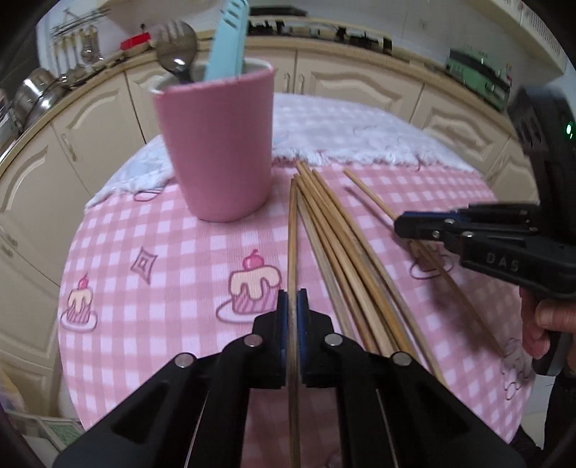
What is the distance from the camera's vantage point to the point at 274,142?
22.9 cm

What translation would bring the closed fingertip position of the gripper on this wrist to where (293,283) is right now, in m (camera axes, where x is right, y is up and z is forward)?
(0.002, 0.007, 0.011)

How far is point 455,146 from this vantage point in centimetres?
58.9

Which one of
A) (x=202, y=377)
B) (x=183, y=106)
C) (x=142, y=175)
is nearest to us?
(x=202, y=377)

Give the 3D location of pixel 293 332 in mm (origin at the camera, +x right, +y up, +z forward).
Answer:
(2, -53, 122)

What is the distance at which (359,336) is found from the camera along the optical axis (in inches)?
5.02

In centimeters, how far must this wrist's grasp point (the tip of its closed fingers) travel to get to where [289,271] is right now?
2.2

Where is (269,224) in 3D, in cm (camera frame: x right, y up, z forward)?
(-1.6, 1.3, 17.4)

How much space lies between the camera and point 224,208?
159mm

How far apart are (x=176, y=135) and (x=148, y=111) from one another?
1.06 meters

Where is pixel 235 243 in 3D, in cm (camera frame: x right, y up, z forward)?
(-4.0, -0.2, 16.2)

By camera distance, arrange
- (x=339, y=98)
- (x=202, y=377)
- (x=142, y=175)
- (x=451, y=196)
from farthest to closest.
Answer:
1. (x=339, y=98)
2. (x=451, y=196)
3. (x=142, y=175)
4. (x=202, y=377)

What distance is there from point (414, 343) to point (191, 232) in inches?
7.35

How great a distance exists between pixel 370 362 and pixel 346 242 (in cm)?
9.9

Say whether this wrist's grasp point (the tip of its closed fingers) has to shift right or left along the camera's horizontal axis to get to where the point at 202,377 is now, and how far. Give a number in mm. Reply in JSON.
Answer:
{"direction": "left", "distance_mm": 31}

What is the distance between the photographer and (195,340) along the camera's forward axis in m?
0.12

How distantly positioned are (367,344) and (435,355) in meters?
0.06

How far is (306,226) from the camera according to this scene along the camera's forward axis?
0.563ft

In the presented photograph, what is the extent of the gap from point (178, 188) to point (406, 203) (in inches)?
8.90

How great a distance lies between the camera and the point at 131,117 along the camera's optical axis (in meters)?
0.77

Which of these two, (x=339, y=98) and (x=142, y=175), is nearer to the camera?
(x=142, y=175)

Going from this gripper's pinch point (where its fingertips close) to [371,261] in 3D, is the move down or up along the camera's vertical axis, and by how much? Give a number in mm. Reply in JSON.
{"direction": "up", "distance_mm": 19}

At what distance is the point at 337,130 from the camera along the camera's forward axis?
0.854 feet

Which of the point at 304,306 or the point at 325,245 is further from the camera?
the point at 325,245

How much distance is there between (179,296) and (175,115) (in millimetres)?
115

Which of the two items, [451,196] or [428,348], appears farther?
[451,196]

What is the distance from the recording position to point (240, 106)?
0.10m
